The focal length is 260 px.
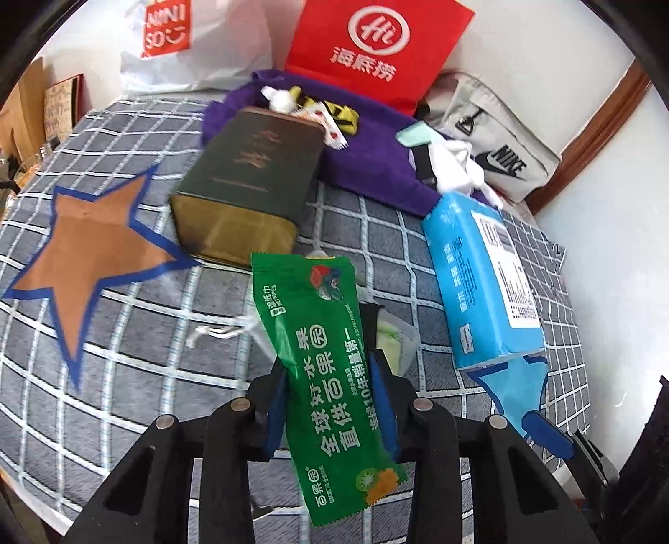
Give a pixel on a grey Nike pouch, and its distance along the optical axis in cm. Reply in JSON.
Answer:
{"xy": [498, 138], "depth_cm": 32.9}

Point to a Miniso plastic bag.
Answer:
(197, 46)

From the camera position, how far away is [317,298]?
11.7 centimetres

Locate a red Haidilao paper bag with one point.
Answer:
(376, 46)

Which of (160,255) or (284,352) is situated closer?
(284,352)

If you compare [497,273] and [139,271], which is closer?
[139,271]

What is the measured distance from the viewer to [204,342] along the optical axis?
0.141 metres

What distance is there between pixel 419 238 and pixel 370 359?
0.580ft

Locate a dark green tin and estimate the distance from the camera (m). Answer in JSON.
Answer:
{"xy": [247, 184], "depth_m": 0.127}

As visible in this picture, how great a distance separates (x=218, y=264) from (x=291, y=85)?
316 millimetres

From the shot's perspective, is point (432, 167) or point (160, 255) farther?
point (432, 167)

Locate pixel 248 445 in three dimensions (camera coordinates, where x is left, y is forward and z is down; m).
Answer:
(0.024, 0.062, 0.045)

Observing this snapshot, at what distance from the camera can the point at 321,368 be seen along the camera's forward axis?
0.341 ft

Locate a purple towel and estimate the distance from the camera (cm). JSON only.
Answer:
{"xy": [368, 159], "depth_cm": 21.9}

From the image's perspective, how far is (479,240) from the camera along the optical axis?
189 millimetres

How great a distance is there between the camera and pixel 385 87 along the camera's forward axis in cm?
30.2

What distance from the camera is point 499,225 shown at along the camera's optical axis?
0.716 ft

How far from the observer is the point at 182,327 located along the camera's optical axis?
14.0 cm

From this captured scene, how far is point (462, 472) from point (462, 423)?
146 millimetres

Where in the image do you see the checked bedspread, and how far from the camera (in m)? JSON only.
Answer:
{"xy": [138, 377], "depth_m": 0.115}

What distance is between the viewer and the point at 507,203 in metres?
0.414

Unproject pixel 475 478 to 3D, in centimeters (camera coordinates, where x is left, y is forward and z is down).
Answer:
(-4.5, 5.5, 5.8)

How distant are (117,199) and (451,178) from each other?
0.354m
